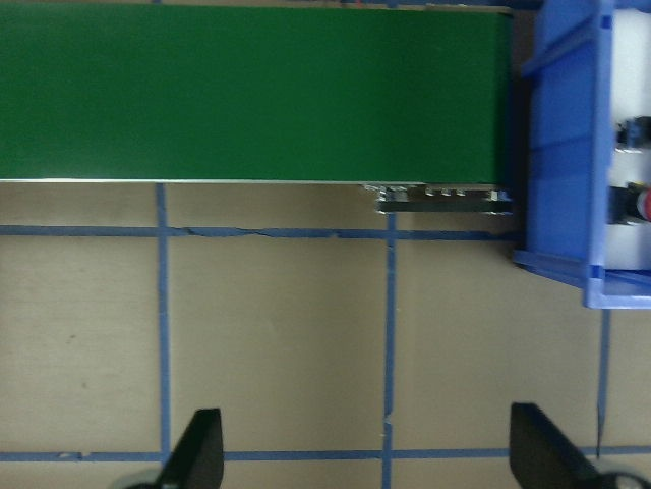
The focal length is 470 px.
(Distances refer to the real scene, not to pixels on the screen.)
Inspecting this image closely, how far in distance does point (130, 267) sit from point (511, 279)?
1.312ft

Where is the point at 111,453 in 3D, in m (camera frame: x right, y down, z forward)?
(-0.233, 0.225, 0.496)

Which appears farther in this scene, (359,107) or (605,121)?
(359,107)

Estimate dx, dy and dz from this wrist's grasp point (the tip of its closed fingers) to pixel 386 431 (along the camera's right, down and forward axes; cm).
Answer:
(4.8, 14.5, 34.9)

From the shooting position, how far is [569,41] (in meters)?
0.40

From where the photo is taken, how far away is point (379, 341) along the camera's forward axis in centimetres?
50.2

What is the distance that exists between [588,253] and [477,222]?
0.462 ft

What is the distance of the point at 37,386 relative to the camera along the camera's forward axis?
487 millimetres

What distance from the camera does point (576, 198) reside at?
1.309 feet

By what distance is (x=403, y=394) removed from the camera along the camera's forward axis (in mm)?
507

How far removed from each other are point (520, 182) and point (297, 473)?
391 mm

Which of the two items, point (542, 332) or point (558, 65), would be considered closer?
point (558, 65)

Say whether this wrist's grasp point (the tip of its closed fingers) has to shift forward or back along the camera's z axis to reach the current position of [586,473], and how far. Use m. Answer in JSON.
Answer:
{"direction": "back", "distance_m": 0.049}

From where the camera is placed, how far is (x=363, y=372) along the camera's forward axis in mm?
503

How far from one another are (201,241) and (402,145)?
0.739 ft

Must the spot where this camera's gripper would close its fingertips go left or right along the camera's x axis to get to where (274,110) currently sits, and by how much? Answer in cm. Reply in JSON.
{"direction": "left", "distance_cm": 6.1}

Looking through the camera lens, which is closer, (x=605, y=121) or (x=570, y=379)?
(x=605, y=121)

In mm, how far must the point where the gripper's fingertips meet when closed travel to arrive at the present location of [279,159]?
290

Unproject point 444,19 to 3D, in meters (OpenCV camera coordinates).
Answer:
(0.098, -0.194, 0.411)

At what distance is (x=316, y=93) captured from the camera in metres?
0.41

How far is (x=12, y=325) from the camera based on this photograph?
482 millimetres

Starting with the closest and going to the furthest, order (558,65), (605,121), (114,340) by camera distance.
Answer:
(605,121), (558,65), (114,340)

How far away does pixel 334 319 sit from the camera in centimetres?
49.8

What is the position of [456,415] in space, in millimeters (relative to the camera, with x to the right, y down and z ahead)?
(135, 189, 511)

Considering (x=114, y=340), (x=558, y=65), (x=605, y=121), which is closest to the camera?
(x=605, y=121)

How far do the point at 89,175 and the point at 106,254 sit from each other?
0.11 metres

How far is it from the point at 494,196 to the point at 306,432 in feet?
1.02
